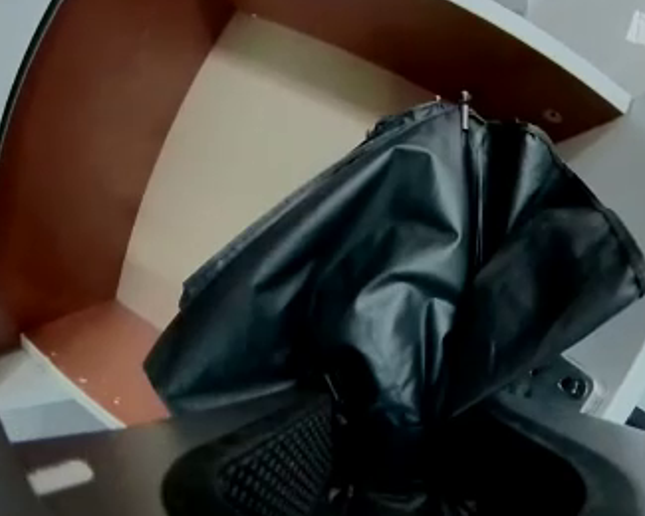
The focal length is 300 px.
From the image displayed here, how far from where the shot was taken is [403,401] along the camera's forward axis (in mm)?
83

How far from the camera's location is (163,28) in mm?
182

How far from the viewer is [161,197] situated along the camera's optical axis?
0.839 ft

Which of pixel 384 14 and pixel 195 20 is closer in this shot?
pixel 384 14

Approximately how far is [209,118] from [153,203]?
0.087 m

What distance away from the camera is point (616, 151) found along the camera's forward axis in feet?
0.348

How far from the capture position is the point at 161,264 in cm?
26.0

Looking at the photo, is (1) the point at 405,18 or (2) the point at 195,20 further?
(2) the point at 195,20

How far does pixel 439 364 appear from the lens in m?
0.083

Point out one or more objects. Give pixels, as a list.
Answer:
- brown wall (90, 149)

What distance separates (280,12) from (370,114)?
0.372 feet

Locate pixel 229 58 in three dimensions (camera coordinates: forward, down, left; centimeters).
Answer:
(23.5, -16.9, 8.9)

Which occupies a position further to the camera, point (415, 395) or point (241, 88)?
point (241, 88)

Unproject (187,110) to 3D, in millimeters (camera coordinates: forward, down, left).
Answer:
(244, -124, 121)

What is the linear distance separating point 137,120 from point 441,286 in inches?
9.80

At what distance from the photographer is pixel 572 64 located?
10.6 cm

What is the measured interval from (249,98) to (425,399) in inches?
9.92

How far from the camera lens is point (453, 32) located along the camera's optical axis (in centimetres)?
13.6
